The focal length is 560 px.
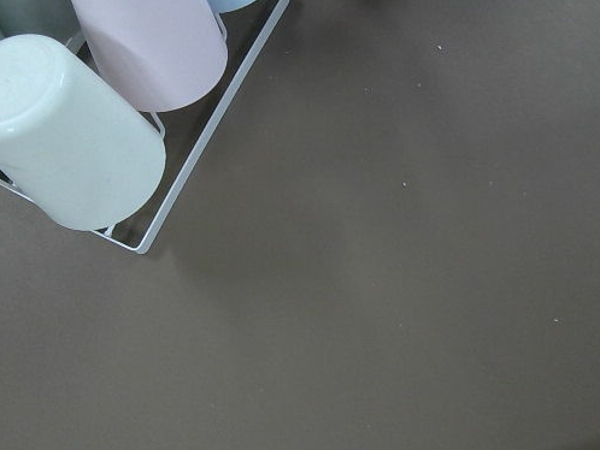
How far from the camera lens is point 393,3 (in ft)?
1.389

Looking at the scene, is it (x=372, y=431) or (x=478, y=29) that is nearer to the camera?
(x=372, y=431)

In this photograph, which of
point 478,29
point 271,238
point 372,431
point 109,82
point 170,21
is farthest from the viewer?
point 478,29

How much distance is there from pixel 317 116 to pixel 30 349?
0.252m

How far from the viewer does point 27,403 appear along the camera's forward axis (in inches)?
14.76

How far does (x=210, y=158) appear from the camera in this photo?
405 millimetres

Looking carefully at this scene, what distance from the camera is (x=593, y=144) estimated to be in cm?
38.6

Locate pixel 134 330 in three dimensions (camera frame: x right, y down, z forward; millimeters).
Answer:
(-110, 70, 381)

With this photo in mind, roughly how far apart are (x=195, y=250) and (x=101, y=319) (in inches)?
3.02

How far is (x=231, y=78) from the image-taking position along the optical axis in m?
0.416

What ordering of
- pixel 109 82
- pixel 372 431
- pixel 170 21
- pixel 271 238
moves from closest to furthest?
pixel 170 21 → pixel 109 82 → pixel 372 431 → pixel 271 238

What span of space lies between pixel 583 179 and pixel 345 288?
7.18 inches

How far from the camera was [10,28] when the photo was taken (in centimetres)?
31.9

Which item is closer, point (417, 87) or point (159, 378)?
point (159, 378)

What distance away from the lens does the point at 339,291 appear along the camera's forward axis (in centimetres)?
37.6

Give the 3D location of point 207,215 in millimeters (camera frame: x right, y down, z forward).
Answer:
(-64, -6, 395)

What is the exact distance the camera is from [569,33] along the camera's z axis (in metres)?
0.407

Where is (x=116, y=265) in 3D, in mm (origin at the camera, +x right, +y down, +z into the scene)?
(-126, 28, 392)

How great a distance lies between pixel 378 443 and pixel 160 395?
0.143m

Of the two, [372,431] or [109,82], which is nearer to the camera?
[109,82]

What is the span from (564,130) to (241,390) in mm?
286

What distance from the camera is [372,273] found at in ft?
1.236

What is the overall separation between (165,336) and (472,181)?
0.769ft
